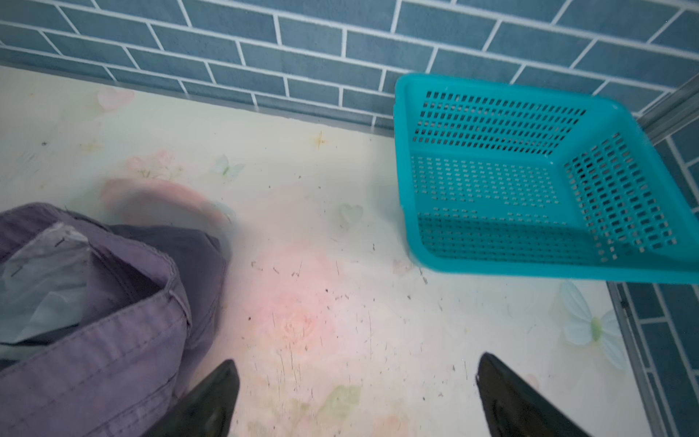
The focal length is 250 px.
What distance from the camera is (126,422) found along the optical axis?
172 millimetres

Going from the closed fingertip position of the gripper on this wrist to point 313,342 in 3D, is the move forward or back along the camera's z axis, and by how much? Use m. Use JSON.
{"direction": "forward", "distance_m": 0.195}

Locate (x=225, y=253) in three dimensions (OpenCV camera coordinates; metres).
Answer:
(-0.167, 0.033, 0.318)

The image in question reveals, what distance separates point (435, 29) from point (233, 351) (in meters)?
0.44

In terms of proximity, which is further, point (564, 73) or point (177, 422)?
point (564, 73)

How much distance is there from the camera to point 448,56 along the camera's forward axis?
1.105 feet

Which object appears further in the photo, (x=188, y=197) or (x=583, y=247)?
(x=583, y=247)

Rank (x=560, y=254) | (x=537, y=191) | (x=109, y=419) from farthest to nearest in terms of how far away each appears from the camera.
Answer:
1. (x=537, y=191)
2. (x=560, y=254)
3. (x=109, y=419)

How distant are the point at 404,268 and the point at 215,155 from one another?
1.063 feet

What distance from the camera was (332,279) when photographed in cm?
32.1

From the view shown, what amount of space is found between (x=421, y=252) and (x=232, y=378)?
18.4cm

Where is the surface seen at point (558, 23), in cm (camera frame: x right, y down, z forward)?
(24.4, -22.8, 29.4)

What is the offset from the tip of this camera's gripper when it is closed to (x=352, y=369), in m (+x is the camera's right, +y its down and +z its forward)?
(-0.001, 0.103, 0.189)

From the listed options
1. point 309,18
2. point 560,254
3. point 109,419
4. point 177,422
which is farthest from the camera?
point 560,254

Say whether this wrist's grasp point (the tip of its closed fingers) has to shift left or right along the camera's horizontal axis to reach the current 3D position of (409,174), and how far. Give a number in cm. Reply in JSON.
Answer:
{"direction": "right", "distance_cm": 6.1}

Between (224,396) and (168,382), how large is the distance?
0.17 meters

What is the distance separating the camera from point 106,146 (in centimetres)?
36.3

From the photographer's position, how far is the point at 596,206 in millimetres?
379

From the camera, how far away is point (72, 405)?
0.15 meters

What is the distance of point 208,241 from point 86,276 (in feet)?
0.33

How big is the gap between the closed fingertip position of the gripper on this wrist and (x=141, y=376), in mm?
182

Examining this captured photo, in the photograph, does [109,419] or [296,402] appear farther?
[296,402]

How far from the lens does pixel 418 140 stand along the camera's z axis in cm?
40.5

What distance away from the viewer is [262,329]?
28.8 centimetres

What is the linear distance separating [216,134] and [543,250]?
1.753 feet

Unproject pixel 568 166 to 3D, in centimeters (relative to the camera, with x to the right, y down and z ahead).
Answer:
(37.1, -9.8, 42.6)

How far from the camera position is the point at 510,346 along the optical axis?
1.028 ft
